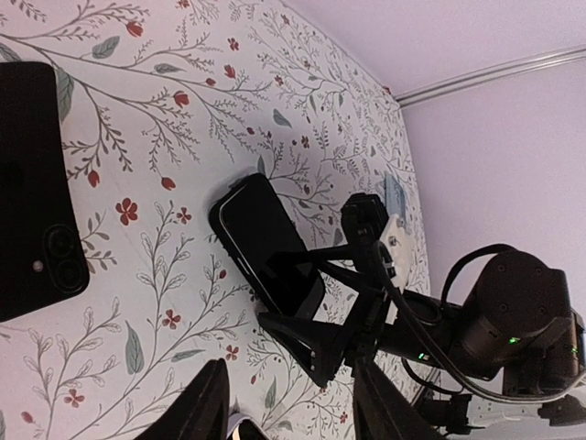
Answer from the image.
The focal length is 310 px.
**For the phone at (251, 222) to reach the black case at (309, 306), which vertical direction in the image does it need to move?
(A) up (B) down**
B

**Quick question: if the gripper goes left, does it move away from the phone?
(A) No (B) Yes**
A

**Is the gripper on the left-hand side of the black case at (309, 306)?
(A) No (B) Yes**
B

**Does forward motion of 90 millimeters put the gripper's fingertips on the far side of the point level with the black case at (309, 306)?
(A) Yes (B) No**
B

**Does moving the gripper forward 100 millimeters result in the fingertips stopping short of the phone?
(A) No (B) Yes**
B

